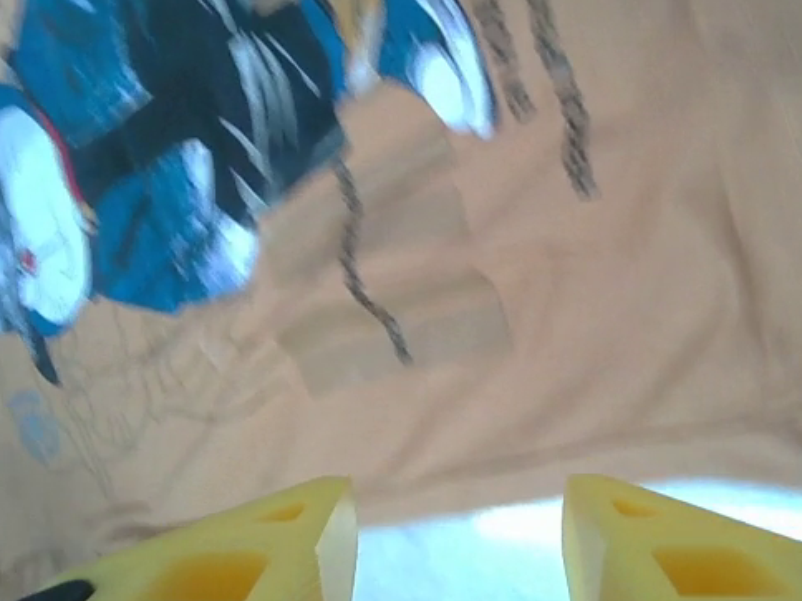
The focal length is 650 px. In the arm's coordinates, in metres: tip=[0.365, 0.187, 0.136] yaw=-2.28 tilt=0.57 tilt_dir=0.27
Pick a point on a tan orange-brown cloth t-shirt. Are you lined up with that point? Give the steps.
Tan orange-brown cloth t-shirt: at (595, 235)
Where the gripper would land: (643, 319)
Error right in the picture ≈ -0.015 m
Error up in the picture ≈ 0.025 m
Picture right, in the arm's axes = (cos(yaw), sin(yaw)) = (cos(-2.28), sin(-2.28)) = (-0.651, -0.759)
Picture up, in the arm's axes = (-sin(yaw), cos(yaw)) = (0.759, -0.651)
Move = error right × picture right + error up × picture up = -0.015 × (-0.651, -0.759) + 0.025 × (0.759, -0.651) = (0.029, -0.005) m
Target = tip + move = (0.365, 0.187) + (0.029, -0.005) = (0.394, 0.182) m
Length of the move = √(0.029² + (-0.005)²) = 0.029 m
Lined up (within 0.02 m)? 0.029 ≥ 0.02, so no
